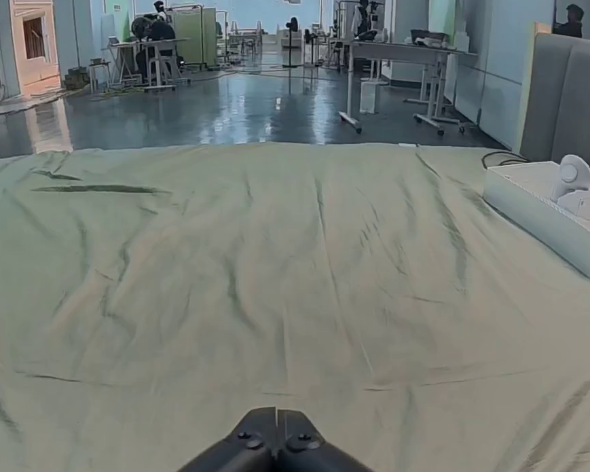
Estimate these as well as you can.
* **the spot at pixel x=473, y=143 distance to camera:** 3.01 m
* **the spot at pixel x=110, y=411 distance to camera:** 0.28 m
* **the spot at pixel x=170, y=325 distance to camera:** 0.39 m
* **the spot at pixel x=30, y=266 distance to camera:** 0.46 m
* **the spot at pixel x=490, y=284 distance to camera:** 0.46 m
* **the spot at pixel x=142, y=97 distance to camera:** 4.75 m
